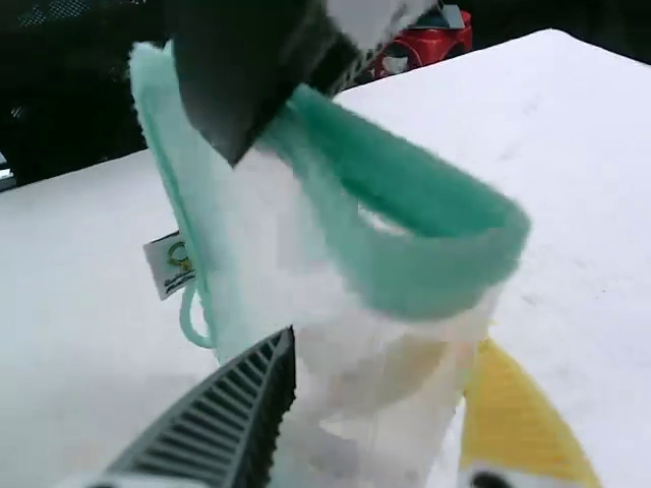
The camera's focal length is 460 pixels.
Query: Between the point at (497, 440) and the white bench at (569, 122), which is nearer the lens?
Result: point at (497, 440)
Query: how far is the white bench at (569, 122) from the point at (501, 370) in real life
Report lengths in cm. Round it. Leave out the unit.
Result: 45
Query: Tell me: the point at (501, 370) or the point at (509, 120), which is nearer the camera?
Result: point at (501, 370)
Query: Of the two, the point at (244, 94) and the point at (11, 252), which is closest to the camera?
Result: point at (244, 94)
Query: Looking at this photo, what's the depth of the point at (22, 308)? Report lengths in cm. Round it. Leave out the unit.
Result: 33
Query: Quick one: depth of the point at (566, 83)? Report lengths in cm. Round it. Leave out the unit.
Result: 54
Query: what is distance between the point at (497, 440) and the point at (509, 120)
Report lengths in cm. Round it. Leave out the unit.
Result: 46
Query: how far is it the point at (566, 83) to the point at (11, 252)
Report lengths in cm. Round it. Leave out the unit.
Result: 59
